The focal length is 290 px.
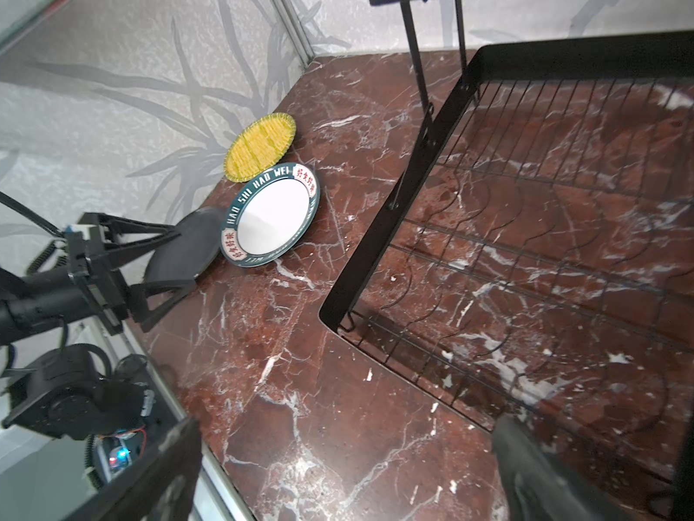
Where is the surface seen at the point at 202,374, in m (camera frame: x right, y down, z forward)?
(-0.212, 0.156, 0.427)

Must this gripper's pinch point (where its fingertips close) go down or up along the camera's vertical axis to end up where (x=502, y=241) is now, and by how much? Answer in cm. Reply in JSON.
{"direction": "up", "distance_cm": 7.2}

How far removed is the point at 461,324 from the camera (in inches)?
12.46

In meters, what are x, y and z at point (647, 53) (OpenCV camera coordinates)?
(0.325, -0.208, 0.319)

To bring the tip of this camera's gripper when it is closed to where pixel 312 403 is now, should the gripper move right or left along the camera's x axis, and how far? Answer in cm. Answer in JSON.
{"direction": "left", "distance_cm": 4.0}

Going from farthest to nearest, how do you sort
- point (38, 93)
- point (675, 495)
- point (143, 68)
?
point (143, 68) → point (38, 93) → point (675, 495)

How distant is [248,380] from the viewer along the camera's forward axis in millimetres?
392

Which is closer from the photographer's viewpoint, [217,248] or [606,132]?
[606,132]

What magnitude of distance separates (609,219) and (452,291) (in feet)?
0.56

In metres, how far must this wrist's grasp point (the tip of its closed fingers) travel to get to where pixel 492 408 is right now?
0.24

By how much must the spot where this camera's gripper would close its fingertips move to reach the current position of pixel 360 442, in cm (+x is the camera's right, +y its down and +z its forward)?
(1.4, 12.5, 20.8)

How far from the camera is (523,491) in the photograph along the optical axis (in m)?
0.08

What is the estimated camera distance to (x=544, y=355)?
0.902 feet

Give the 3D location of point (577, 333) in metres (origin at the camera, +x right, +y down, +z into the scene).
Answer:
(0.214, 0.064, 0.273)

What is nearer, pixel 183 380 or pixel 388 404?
pixel 388 404

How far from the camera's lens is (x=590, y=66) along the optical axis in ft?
1.16

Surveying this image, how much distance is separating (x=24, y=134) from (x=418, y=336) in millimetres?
689

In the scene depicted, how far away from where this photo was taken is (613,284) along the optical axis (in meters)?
0.28

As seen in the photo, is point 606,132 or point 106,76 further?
point 106,76

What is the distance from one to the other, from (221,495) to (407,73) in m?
0.68

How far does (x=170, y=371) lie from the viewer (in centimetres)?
45.5

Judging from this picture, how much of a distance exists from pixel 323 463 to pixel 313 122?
1.838 ft

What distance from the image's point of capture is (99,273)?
0.933 feet

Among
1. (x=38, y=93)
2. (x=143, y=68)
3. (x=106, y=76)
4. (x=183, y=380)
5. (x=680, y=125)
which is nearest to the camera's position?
(x=680, y=125)

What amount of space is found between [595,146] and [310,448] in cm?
46.0

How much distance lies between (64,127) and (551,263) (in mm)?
773

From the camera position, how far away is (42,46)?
1.525 ft
